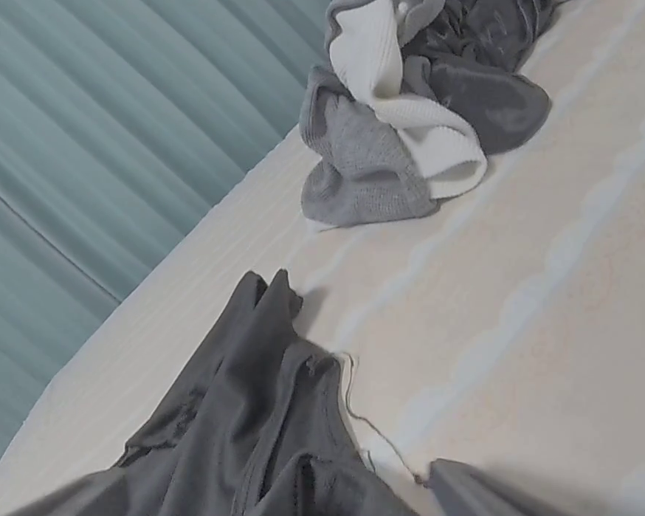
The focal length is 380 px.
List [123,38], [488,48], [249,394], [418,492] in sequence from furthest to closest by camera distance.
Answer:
1. [123,38]
2. [488,48]
3. [249,394]
4. [418,492]

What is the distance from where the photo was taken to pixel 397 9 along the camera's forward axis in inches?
9.17

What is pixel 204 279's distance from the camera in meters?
0.54

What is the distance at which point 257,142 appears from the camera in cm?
147.6

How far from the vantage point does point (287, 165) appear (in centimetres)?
72.2

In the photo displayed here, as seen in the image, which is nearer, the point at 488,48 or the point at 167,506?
the point at 167,506

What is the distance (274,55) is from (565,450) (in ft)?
5.14

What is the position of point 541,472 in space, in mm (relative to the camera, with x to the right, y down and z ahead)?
(63, 59, 93)

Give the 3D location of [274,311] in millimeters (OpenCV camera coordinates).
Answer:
(-28, 32, 223)

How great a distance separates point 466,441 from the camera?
115mm

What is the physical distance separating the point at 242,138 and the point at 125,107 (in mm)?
476

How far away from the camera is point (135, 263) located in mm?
1501

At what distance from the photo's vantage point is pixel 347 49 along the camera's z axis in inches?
10.38

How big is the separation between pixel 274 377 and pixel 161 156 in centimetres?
142.2

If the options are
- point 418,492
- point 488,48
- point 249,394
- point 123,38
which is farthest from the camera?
point 123,38

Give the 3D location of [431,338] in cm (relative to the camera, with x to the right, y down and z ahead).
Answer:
(4.7, 3.4, 16.1)

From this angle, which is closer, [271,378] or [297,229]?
[271,378]

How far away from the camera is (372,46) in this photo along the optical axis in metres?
0.23

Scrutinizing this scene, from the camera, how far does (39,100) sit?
120.2 centimetres

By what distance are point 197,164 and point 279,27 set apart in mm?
631

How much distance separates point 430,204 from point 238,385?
0.15m

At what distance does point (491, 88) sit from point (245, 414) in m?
0.23

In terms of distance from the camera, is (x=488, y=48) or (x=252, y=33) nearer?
(x=488, y=48)
